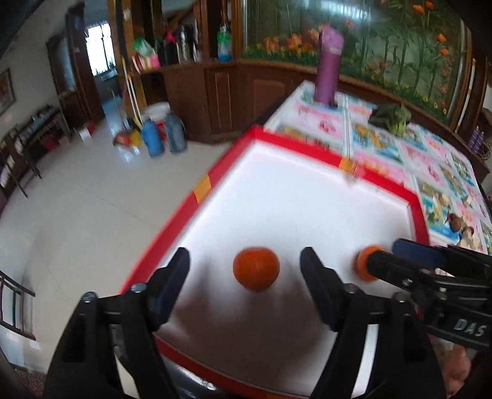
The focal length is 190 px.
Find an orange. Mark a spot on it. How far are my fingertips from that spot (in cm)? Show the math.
Where the fingertips would meet: pixel (243, 251), depth ≈ 13.1 cm
Orange: pixel (256, 269), depth ≈ 11.6 cm
Forward = object depth - fingertip depth = 11.6 - 13.1 = -1.5 cm
Right of the fingertips ≈ 0.8 cm
Down from the fingertips ≈ 0.8 cm
Straight-line distance = sqrt(forward^2 + right^2 + down^2) = sqrt((-1.5)^2 + 0.8^2 + 0.8^2) = 1.9 cm
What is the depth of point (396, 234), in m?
0.170
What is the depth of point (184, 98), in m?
1.299
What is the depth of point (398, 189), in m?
0.194
